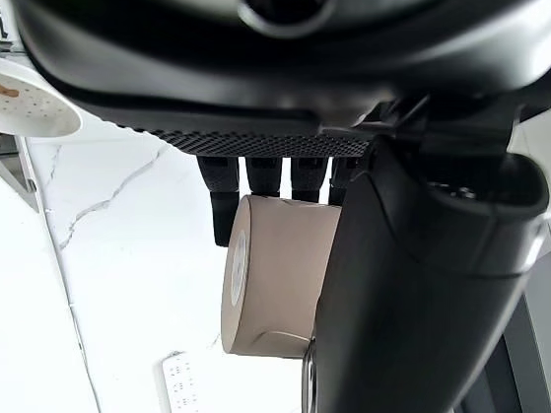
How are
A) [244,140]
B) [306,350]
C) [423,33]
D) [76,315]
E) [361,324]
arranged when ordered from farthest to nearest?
[76,315]
[306,350]
[244,140]
[361,324]
[423,33]

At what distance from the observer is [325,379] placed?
3.10 inches

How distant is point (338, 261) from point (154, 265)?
710mm

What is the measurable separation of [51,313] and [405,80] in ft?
1.955

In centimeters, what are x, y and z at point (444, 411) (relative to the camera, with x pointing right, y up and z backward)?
(3.9, -4.8, -6.7)

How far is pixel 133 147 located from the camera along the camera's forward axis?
2.411ft

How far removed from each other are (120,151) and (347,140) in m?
0.745

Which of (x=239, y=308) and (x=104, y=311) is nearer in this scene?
(x=239, y=308)

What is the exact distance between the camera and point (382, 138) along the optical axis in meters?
0.062

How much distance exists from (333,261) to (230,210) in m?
0.084

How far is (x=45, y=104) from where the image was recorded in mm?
447

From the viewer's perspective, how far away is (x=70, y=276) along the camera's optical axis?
24.77 inches

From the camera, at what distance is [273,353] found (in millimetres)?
124

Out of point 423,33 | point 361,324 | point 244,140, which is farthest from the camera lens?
point 244,140

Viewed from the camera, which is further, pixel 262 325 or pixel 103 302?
pixel 103 302

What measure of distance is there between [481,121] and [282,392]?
0.901 m

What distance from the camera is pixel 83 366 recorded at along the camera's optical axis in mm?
609

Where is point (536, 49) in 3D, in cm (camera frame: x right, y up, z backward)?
(4.1, 2.5, -4.5)

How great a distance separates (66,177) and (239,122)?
0.738 metres

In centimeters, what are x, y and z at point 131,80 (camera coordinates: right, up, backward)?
(-2.6, 2.3, -5.6)

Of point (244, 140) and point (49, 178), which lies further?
point (49, 178)

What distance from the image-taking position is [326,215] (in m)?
0.143

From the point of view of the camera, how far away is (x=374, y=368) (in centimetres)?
6.6
